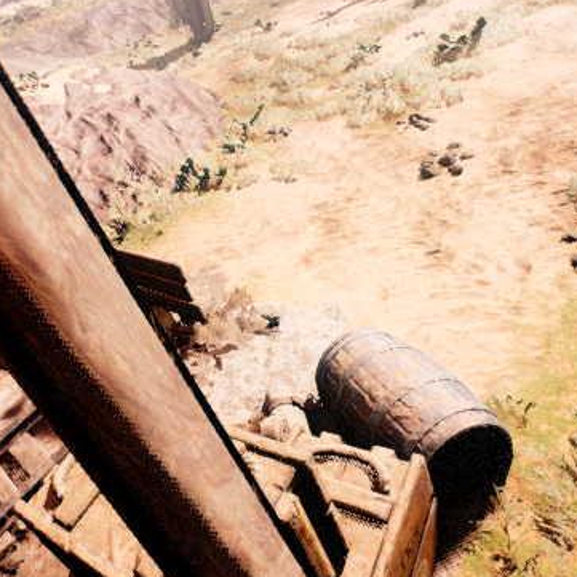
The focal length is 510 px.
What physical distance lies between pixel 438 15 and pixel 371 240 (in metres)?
8.85

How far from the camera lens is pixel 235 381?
4.06m

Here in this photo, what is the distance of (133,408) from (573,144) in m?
6.28

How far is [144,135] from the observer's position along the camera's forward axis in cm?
866

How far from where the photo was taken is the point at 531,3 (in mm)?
10390

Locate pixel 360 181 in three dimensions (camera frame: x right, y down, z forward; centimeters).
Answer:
(90, -142, 682)

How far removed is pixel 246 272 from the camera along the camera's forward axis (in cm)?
547

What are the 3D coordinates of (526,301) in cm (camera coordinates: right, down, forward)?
(176, 7, 421)

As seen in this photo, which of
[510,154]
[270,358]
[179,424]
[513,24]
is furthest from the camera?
[513,24]

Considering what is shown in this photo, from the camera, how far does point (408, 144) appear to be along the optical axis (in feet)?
23.6

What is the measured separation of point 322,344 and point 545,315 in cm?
161

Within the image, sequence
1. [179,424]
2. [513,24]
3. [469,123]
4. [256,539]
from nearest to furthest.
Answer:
[179,424], [256,539], [469,123], [513,24]

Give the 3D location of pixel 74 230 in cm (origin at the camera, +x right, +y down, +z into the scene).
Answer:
(-36, -10, 80)

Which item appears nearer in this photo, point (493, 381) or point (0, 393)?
point (493, 381)

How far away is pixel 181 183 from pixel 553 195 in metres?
5.45

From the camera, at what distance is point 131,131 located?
8533 millimetres

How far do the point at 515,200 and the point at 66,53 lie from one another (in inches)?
877

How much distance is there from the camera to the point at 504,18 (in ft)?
32.9

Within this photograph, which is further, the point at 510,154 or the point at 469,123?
the point at 469,123

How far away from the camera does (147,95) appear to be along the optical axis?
9687 millimetres

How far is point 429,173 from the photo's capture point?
6262mm

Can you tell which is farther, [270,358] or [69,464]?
[270,358]

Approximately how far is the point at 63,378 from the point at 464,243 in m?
4.75
